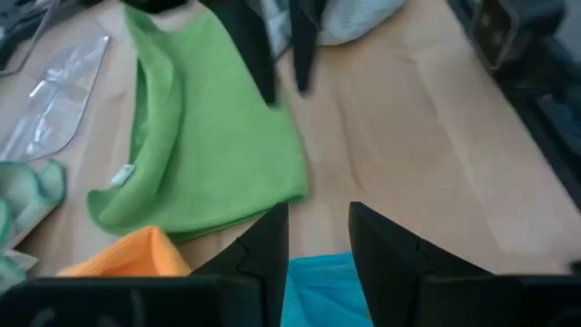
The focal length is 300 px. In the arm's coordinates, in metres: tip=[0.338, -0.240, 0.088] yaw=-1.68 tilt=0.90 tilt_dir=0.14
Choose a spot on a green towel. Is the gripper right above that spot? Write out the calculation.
Green towel: pixel (216, 157)
Where the gripper would land: (352, 264)
Error right in the image: about -0.111 m
Error up in the image: about 0.100 m
Image right, in the arm's axes = (cos(yaw), sin(yaw)) = (cos(-1.68), sin(-1.68)) = (-0.109, -0.994)
Image up, in the arm's axes = (-sin(yaw), cos(yaw)) = (0.994, -0.109)
Move = error right * image right + error up * image up = -0.111 * (-0.109, -0.994) + 0.100 * (0.994, -0.109) = (0.111, 0.099) m
Goal = tip + move = (0.338, -0.240) + (0.111, 0.099) = (0.449, -0.141) m
Length of the move = sqrt(0.111^2 + 0.099^2) = 0.149 m
Lined up (within 0.02 m)? 0.149 >= 0.02, so no
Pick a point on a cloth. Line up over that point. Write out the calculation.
Cloth: pixel (142, 255)
Where the gripper would land: (352, 264)
Error right in the image: about -0.140 m
Error up in the image: about 0.008 m
Image right, in the arm's axes = (cos(yaw), sin(yaw)) = (cos(-1.68), sin(-1.68)) = (-0.109, -0.994)
Image up, in the arm's axes = (-sin(yaw), cos(yaw)) = (0.994, -0.109)
Move = error right * image right + error up * image up = -0.140 * (-0.109, -0.994) + 0.008 * (0.994, -0.109) = (0.023, 0.138) m
Goal = tip + move = (0.338, -0.240) + (0.023, 0.138) = (0.361, -0.102) m
Length of the move = sqrt(0.023^2 + 0.138^2) = 0.140 m
Lined up before the move (within 0.02 m)? 0.140 >= 0.02, so no
